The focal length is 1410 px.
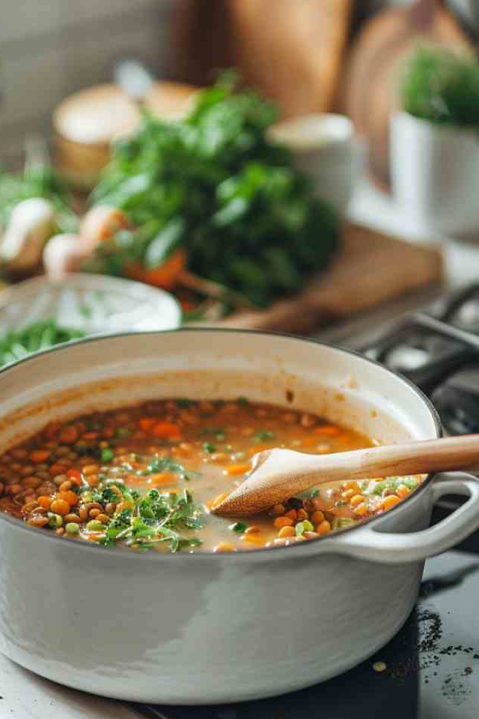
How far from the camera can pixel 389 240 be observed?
155cm

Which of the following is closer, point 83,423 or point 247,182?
point 83,423

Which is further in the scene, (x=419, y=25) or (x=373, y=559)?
(x=419, y=25)

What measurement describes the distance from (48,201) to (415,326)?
488 mm

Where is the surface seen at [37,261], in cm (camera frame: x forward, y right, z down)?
(148, -21, -10)

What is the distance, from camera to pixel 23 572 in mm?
800

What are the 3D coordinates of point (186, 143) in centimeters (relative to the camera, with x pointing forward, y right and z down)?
(150, -6, -23)

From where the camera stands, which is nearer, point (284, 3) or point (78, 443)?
point (78, 443)

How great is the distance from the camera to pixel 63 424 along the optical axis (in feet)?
3.41

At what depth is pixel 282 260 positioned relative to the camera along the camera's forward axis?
143 cm

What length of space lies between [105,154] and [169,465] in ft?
2.63

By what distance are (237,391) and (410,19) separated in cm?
87

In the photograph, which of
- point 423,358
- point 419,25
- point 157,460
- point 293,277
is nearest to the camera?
point 157,460

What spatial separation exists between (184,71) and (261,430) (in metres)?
1.11

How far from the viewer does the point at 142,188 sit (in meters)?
1.46

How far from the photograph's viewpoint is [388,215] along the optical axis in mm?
1723

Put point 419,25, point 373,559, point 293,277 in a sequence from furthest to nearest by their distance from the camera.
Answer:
1. point 419,25
2. point 293,277
3. point 373,559

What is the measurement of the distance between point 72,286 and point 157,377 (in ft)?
1.12

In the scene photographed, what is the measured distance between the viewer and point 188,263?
1.46m

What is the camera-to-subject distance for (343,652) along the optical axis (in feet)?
2.73

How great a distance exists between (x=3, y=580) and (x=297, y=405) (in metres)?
0.31

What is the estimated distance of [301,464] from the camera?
2.86 feet

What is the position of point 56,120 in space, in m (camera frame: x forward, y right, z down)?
(1.78, -0.23, -0.30)
